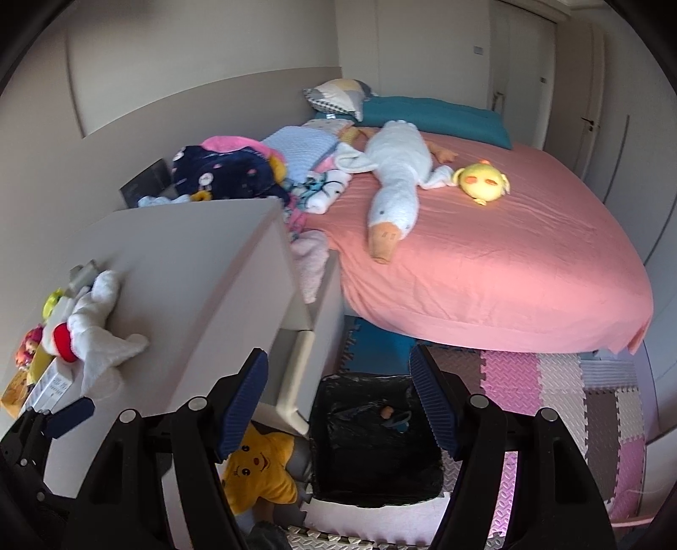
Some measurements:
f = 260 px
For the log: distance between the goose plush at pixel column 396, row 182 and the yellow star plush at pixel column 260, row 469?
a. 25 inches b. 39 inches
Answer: b.
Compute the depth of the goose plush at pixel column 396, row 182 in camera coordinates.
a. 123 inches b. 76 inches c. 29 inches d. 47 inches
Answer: c.
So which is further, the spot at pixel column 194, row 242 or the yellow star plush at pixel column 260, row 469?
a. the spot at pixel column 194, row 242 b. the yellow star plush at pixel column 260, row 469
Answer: b.
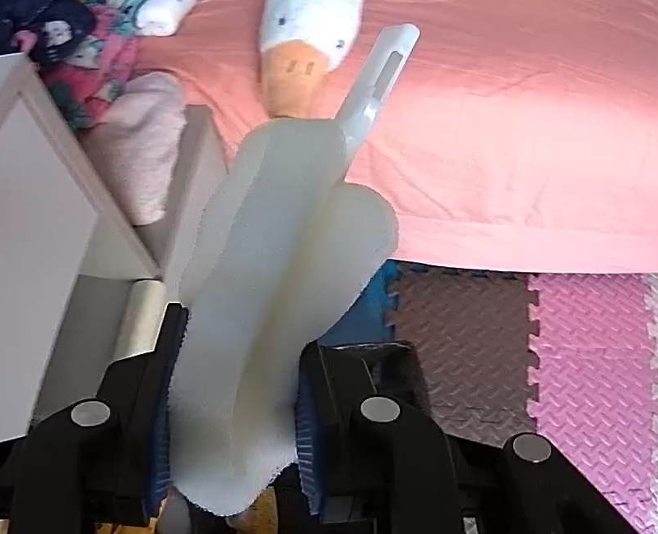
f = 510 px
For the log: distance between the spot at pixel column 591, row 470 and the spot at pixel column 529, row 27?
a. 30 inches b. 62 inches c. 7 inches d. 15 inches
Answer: a.
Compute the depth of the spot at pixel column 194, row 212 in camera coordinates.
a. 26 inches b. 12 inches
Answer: a.
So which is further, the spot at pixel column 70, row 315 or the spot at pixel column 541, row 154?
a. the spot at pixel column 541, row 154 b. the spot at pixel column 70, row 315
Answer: a.
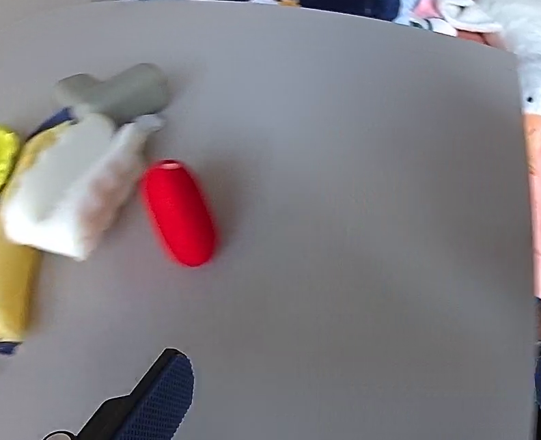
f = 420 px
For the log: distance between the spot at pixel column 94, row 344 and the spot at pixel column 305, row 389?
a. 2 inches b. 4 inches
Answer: b.
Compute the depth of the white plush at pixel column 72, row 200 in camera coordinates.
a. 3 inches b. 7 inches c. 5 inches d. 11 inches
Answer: b.
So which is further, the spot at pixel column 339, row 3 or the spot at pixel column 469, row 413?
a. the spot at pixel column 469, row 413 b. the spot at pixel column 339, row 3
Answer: b.
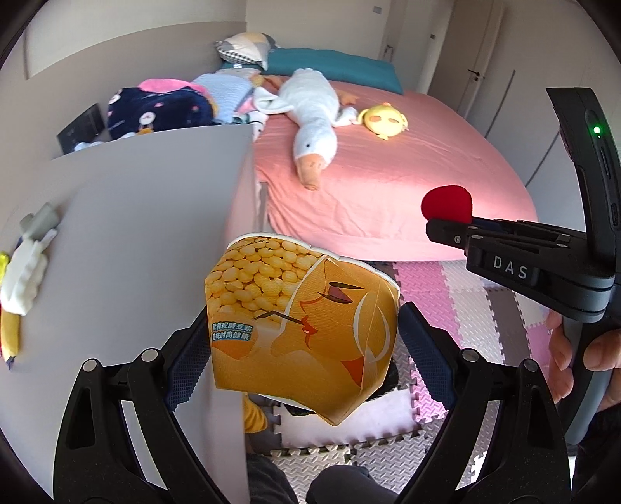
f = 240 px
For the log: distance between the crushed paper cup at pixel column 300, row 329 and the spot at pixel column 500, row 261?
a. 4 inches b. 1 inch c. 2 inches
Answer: a.
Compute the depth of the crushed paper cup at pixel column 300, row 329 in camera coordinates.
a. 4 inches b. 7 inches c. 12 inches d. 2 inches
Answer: a.
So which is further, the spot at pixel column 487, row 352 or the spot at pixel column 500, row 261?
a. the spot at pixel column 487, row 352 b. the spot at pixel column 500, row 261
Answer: a.
